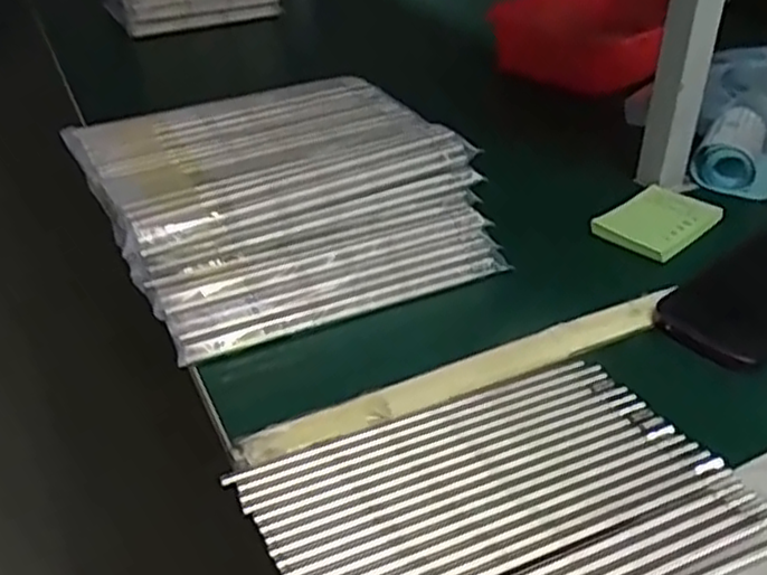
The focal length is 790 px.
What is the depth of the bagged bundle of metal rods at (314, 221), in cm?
60.9
